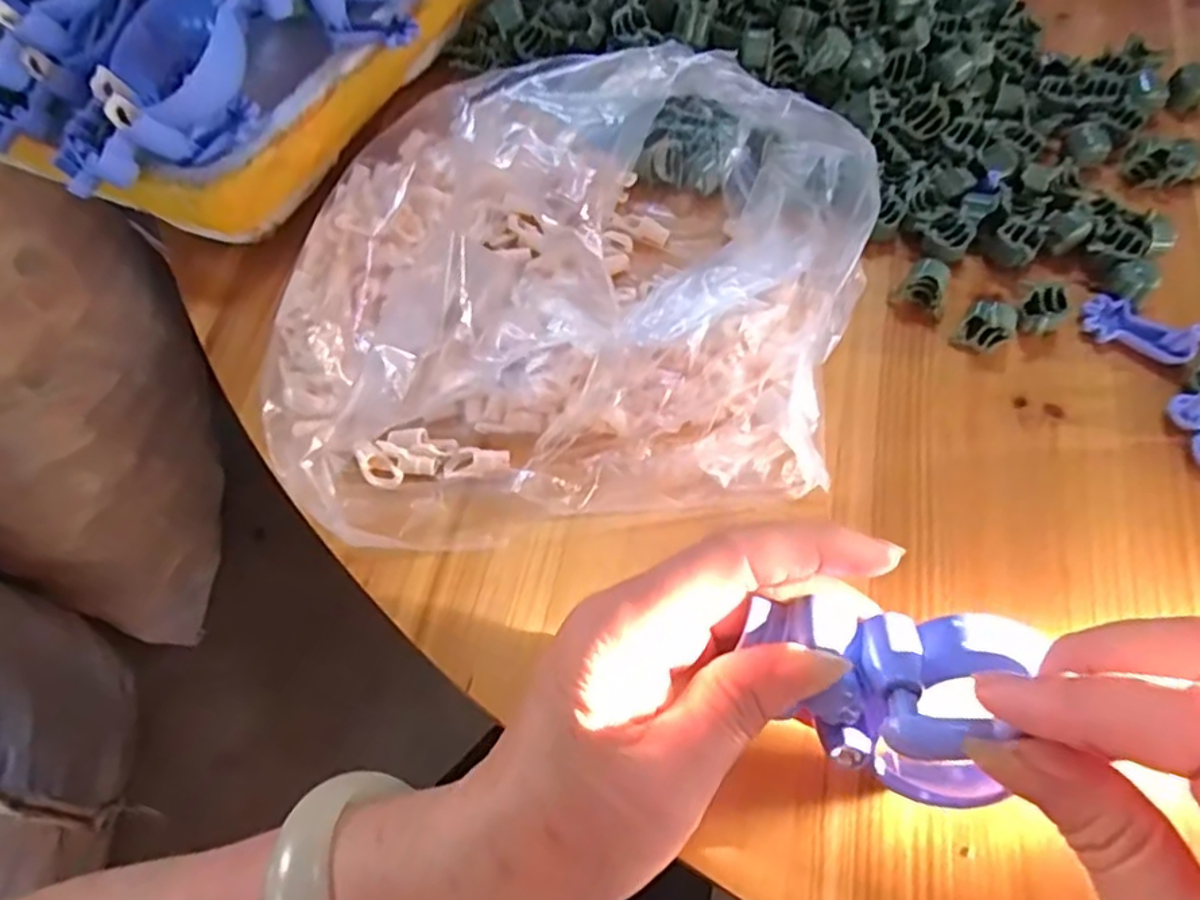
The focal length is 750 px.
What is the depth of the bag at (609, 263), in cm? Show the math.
Edges: (282, 297), (861, 293)
Physical size ≈ 21.2 cm
Size in pixels = √((861 - 282)² + (297 - 293)²) = 579 px
Depth = focal length × physical size / size in pixels = 750 × 21.2 / 579 = 27.5 cm
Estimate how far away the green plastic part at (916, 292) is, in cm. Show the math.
Edges: (935, 258), (914, 311)
Physical size ≈ 2.3 cm
Size in pixels = √((935 - 914)² + (311 - 258)²) = 57 px
Depth = focal length × physical size / size in pixels = 750 × 2.3 / 57 = 30.3 cm
